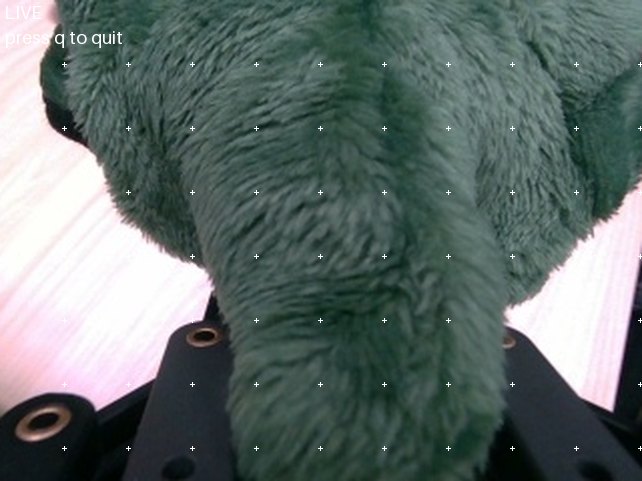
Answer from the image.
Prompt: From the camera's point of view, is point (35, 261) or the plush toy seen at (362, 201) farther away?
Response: Point (35, 261).

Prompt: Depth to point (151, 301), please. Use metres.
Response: Roughly 0.277 m.

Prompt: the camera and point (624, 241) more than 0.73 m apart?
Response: No.

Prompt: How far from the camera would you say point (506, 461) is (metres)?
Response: Roughly 0.064 m.

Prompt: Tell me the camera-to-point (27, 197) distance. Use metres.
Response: Roughly 0.297 m.

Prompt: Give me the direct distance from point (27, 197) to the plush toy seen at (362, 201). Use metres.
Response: Roughly 0.322 m.

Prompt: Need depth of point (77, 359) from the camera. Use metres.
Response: Roughly 0.255 m.

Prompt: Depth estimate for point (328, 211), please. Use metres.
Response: Roughly 0.061 m.

